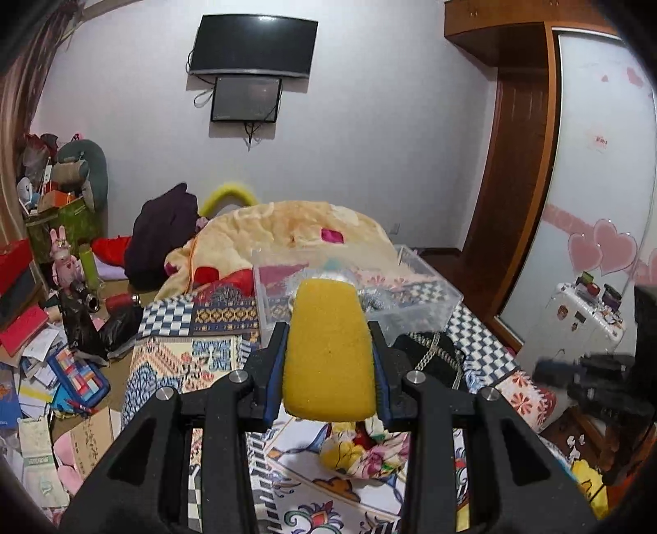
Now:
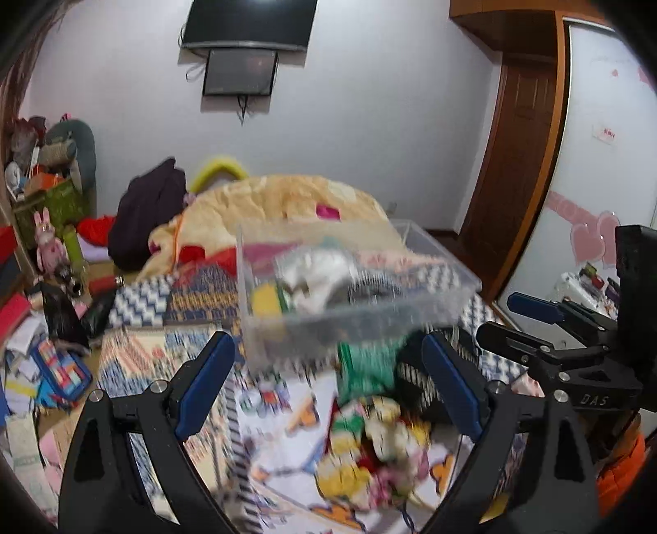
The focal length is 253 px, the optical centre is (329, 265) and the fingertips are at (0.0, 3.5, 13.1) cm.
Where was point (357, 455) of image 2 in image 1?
[352, 434]
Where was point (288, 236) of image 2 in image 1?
[295, 259]
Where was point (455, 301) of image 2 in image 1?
[444, 313]
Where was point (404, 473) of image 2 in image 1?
[391, 449]
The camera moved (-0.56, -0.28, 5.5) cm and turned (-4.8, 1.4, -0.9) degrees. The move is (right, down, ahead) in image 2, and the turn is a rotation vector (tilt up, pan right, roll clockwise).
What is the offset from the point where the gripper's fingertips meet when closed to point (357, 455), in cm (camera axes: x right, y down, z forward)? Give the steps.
Same point in image 1: (352, 434)
Lens distortion: too large to triangulate
Estimated depth ≈ 13.9 cm
Right of the camera ≈ 1.9 cm
Down from the camera ≈ 13.3 cm
From the fingertips = (right, down, depth) - fingertips = (1.9, 13.3, 13.9) - (0.0, 3.5, 13.1) = (1.9, 9.8, 0.8) cm
Between the fingers? no
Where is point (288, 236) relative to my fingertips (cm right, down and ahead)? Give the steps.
Same point in image 1: (295, 259)
Lens distortion: small
Corrected for the turn = (295, 259) rotated by (4.8, -1.4, 0.9) degrees = (289, 237)
Disparity in x = 289 - 288 = 1 px, too small to triangulate
Estimated depth ≈ 31.8 cm
Right of the camera = (x - centre x) × depth / focal length = (288 - 329) × 31.8 / 253 = -5.2 cm
Down from the camera = (y - centre y) × depth / focal length = (236 - 265) × 31.8 / 253 = -3.6 cm
From the fingertips = (right, down, depth) - fingertips = (-5.2, -3.6, 31.8) - (0.0, 3.5, 13.1) = (-5.2, -7.1, 18.7) cm
Between the fingers? no
